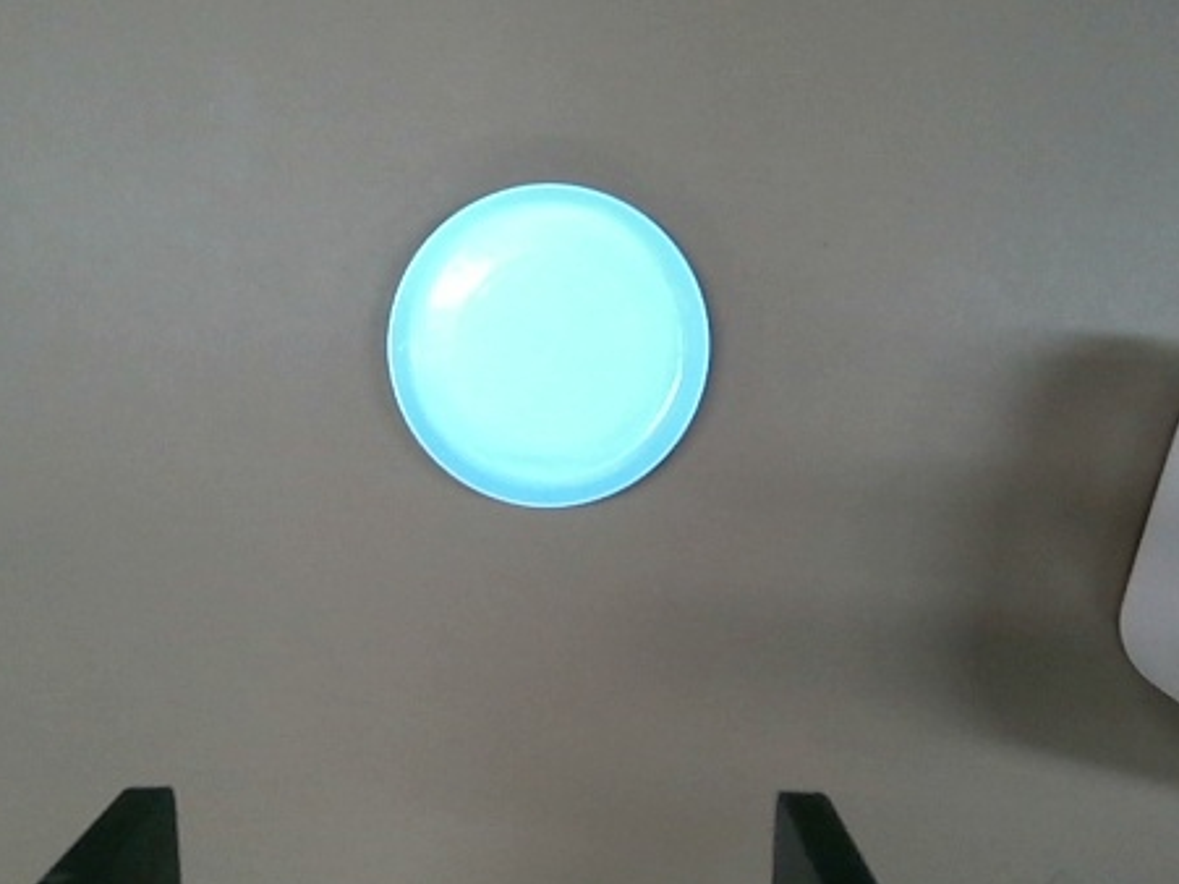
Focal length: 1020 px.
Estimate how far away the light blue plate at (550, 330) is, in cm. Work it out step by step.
True size ≈ 18.7 cm
Edge pixels: (477, 490), (620, 202)
Apparent size = sqrt((620 - 477)^2 + (490 - 202)^2) = 322 px
Distance = focal length * true size / apparent size = 1020 * 18.7 / 322 = 59.2 cm
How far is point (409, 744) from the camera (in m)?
0.635
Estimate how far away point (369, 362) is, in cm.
60.8
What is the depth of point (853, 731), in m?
0.625
